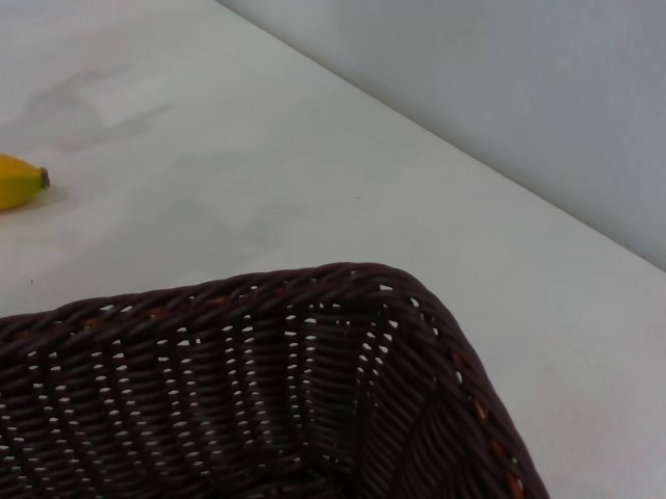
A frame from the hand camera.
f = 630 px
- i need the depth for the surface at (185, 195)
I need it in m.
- The surface at (185, 195) sits about 0.466 m away.
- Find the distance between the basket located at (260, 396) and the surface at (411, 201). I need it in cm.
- About 22.7 cm.
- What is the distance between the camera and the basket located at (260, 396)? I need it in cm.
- 28.5 cm, roughly.
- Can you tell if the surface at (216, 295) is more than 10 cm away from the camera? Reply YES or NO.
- YES
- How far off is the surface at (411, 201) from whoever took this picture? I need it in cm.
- About 46.7 cm from the camera.
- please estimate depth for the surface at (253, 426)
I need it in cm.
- Maybe 29.6 cm.
